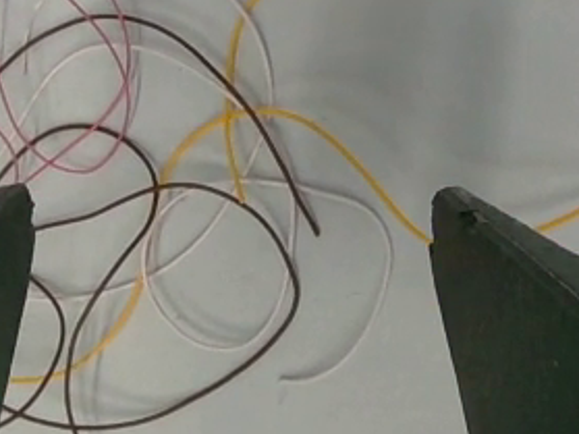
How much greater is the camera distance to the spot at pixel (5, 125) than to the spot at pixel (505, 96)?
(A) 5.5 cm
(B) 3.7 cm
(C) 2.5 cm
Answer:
A
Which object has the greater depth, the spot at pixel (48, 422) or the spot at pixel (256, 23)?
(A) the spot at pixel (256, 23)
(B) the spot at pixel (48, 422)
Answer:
B
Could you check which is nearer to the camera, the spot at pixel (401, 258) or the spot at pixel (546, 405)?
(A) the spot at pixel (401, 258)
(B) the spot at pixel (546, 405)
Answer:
B
